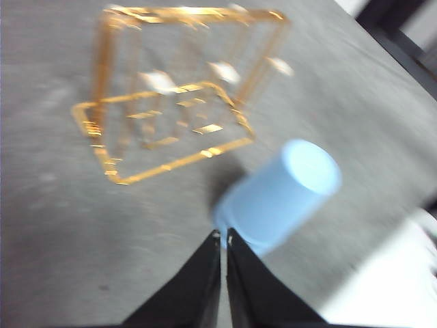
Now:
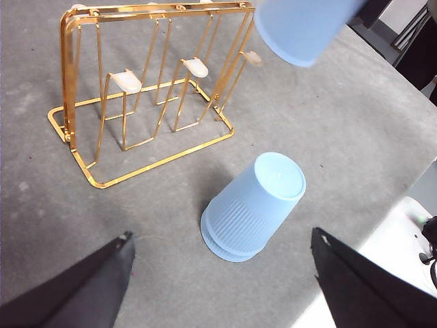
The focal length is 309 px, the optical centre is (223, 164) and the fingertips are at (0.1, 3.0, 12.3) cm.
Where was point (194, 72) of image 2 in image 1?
[224, 77]
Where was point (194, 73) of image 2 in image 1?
[223, 77]
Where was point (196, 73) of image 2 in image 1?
[225, 76]
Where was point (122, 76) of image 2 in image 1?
[153, 75]
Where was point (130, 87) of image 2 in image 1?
[162, 86]
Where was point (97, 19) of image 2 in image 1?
[136, 20]
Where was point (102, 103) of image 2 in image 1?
[132, 101]
